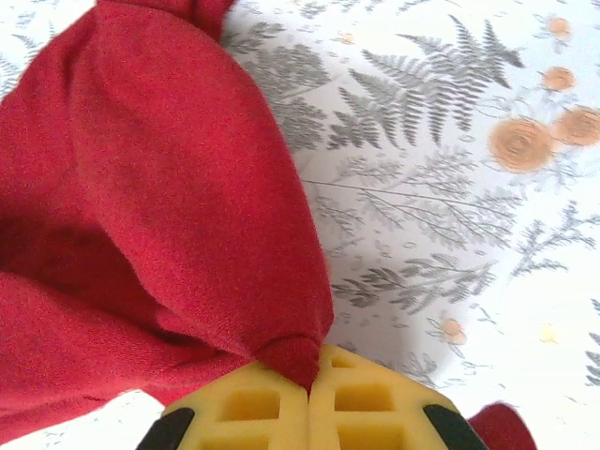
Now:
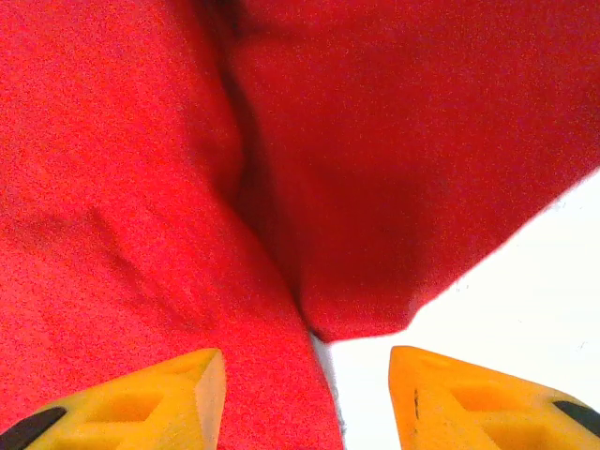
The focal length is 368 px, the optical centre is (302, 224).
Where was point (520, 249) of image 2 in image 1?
[465, 344]
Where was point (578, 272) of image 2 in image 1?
[501, 360]
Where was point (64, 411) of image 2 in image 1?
on the gripper
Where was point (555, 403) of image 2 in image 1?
on the gripper
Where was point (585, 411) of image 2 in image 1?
on the gripper
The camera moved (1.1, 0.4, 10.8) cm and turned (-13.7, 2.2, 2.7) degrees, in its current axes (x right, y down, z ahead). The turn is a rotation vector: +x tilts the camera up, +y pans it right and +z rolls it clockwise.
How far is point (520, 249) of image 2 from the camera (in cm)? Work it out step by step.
Match in image 1: (465, 344)
Lens distortion: small
Corrected for the turn = (465, 344) rotated by (13.7, -2.2, -2.7) degrees = (445, 244)
Shift in x = 445 - 520 = -75 px
Pixels from centre = 445 - 302 = 143 px
Depth = (focal length * move right - pixels from centre * move ahead) / shift = (368 * 1.1 - 143 * 10.8) / (-75) = (404.8 - 1544.4) / (-75) = -1139.6 / (-75) = 15.2 cm
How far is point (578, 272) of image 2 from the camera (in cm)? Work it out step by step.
Match in image 1: (501, 360)
Lens distortion: small
Corrected for the turn = (501, 360) rotated by (13.7, -2.2, -2.7) degrees = (477, 257)
Shift in x = 477 - 578 = -101 px
Pixels from centre = 477 - 302 = 175 px
Depth = (focal length * move right - pixels from centre * move ahead) / shift = (368 * 1.1 - 175 * 10.8) / (-101) = (404.8 - 1890) / (-101) = -1485.2 / (-101) = 14.7 cm
